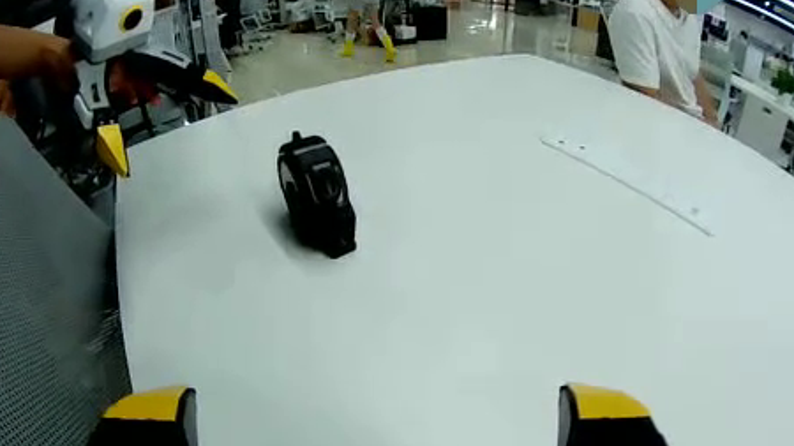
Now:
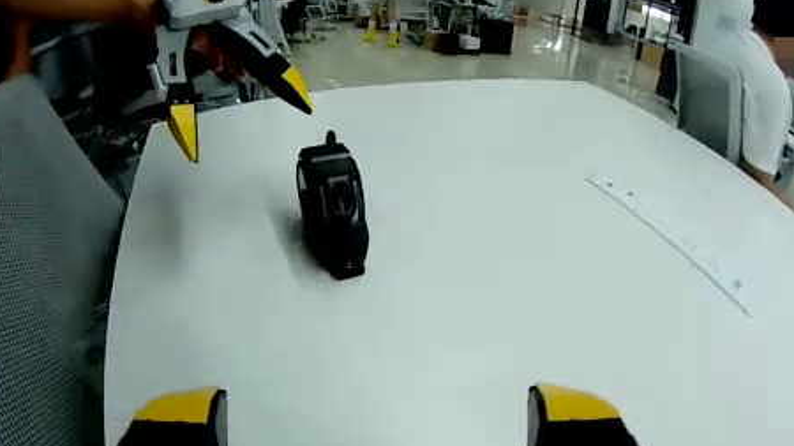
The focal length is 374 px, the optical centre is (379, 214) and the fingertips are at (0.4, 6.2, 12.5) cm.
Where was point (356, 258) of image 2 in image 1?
[347, 234]
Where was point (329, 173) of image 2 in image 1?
[311, 162]
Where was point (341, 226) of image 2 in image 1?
[330, 208]
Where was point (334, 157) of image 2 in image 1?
[313, 148]
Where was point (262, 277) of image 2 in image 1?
[261, 265]
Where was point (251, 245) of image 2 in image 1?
[241, 238]
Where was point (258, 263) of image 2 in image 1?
[251, 254]
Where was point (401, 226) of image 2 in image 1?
[379, 204]
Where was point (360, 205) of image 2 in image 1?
[344, 187]
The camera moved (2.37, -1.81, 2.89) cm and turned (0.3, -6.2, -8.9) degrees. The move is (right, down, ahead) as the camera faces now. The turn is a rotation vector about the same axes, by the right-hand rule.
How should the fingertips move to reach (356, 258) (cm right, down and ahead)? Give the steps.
Same point in image 1: (347, 234)
Lens distortion: small
Corrected for the turn = (347, 234) rotated by (-0.3, 6.2, 8.9) degrees = (385, 234)
Parallax in x = 385 − 356 = 29 px
Pixels from centre = 385 − 379 = 6 px
Depth = (focal length × move right − pixels from centre × move ahead) / parallax = (374 × 2.37 − 6 × 2.89) / 29 = (886.38 − 17.34) / 29 = 869.04 / 29 = 30.0 cm
Right of the camera = (x − centre x) × depth / focal length = (356 − 379) × 30.0 / 374 = -1.8 cm
Down from the camera = (y − centre y) × depth / focal length = (258 − 214) × 30.0 / 374 = 3.5 cm
Offset = (right, down, depth) − fingertips = (-1.8, 3.5, 30.0) − (0.4, 6.2, 12.5) = (-2.2, -2.7, 17.5) cm
Between the fingers? no
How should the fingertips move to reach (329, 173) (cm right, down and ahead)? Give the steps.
Same point in image 1: (311, 162)
Lens distortion: small
Corrected for the turn = (311, 162) rotated by (-0.3, 6.2, 8.9) degrees = (361, 158)
Parallax in x = 361 − 329 = 32 px
Pixels from centre = 361 − 379 = -18 px
Depth = (focal length × move right − pixels from centre × move ahead) / parallax = (374 × 2.37 − (-18) × 2.89) / 32 = (886.38 − (-52.02)) / 32 = 938.4 / 32 = 29.3 cm
Right of the camera = (x − centre x) × depth / focal length = (329 − 379) × 29.3 / 374 = -3.9 cm
Down from the camera = (y − centre y) × depth / focal length = (173 − 214) × 29.3 / 374 = -3.2 cm
Offset = (right, down, depth) − fingertips = (-3.9, -3.2, 29.3) − (0.4, 6.2, 12.5) = (-4.3, -9.4, 16.8) cm
Between the fingers? no
